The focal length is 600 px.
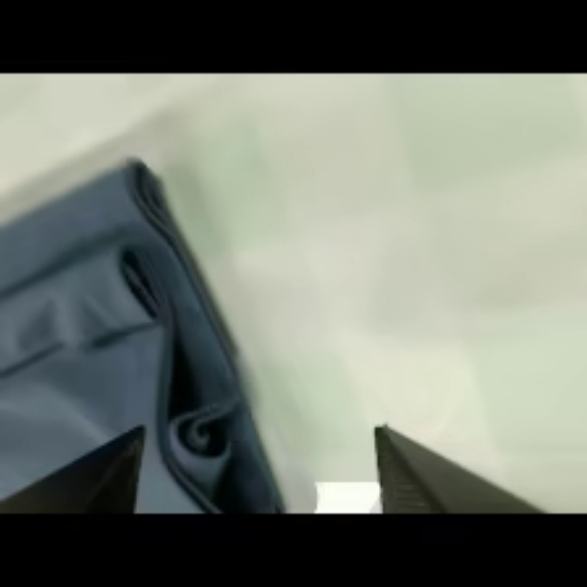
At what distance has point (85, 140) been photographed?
0.230 m

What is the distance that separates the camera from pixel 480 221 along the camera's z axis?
0.167 meters

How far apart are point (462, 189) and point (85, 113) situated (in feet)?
0.460

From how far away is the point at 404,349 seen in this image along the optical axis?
196mm

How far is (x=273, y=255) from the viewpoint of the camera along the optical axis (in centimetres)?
20.7

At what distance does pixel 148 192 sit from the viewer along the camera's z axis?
21.9 centimetres

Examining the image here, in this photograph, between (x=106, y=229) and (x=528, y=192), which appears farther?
(x=106, y=229)

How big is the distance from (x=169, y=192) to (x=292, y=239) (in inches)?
2.04

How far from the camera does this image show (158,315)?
0.235 metres

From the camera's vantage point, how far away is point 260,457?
257 mm

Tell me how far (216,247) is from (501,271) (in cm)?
9.8

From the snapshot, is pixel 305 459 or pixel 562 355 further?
pixel 305 459

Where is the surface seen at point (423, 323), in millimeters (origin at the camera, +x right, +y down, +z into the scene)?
(53, -1, 189)

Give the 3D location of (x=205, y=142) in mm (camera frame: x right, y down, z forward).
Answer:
(-17, -62, 202)

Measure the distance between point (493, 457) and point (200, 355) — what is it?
114mm

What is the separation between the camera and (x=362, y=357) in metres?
0.206

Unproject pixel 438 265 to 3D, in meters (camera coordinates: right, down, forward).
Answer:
(0.055, -0.018, 0.178)

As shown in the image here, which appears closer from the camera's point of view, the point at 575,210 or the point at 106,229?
the point at 575,210

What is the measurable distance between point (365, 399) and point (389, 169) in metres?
0.082

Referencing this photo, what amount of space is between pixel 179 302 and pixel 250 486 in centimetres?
8.7

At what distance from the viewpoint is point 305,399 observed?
22.6 centimetres
